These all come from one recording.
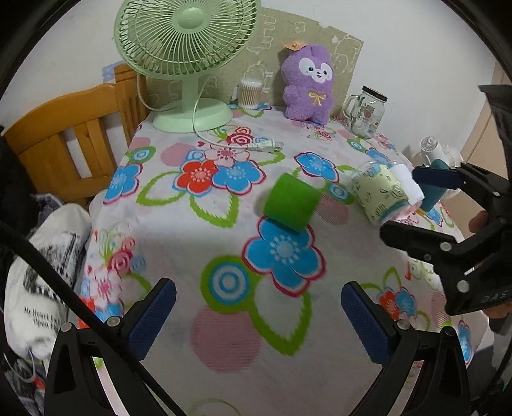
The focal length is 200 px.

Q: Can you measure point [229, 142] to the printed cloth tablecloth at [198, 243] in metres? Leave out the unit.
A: 0.202
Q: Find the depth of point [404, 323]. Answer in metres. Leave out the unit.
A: 0.060
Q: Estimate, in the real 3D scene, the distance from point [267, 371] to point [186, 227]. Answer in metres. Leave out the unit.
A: 0.159
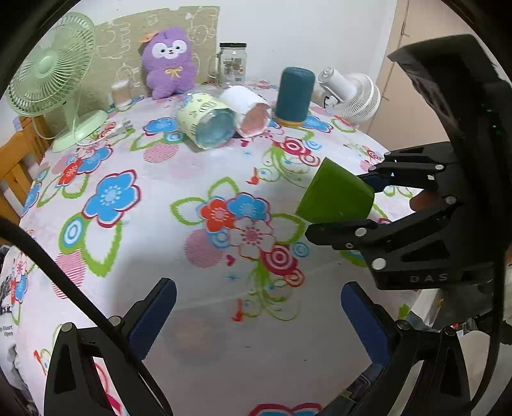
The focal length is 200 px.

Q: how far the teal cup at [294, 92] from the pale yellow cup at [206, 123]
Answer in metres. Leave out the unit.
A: 0.163
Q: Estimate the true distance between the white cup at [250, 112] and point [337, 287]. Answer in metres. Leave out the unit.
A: 0.240
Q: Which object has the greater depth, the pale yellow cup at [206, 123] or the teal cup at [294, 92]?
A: teal cup
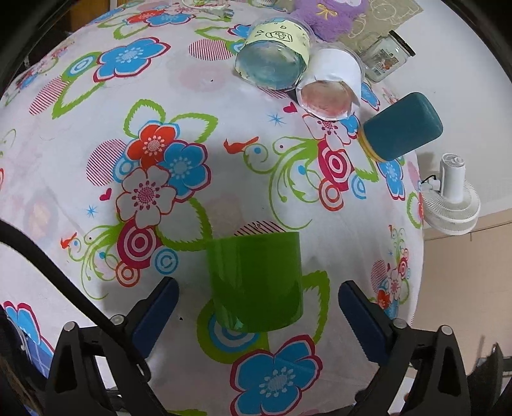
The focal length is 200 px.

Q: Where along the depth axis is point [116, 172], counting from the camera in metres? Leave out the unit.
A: 0.107
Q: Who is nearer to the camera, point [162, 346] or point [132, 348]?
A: point [132, 348]
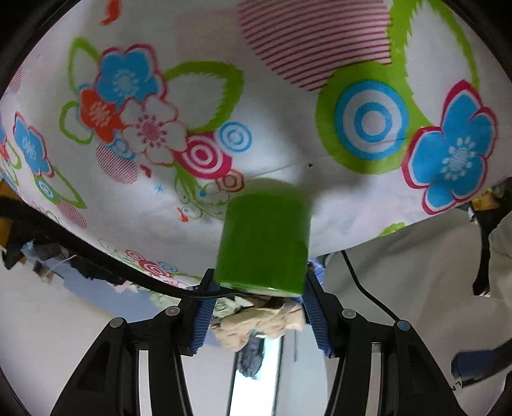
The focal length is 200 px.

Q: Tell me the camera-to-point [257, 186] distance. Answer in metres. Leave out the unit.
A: 0.108
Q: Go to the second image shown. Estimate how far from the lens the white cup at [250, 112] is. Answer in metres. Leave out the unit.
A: 0.241
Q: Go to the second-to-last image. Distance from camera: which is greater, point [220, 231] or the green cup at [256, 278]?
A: point [220, 231]
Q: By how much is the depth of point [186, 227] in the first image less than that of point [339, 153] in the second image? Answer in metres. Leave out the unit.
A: 0.083
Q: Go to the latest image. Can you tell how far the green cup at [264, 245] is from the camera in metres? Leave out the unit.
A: 0.084
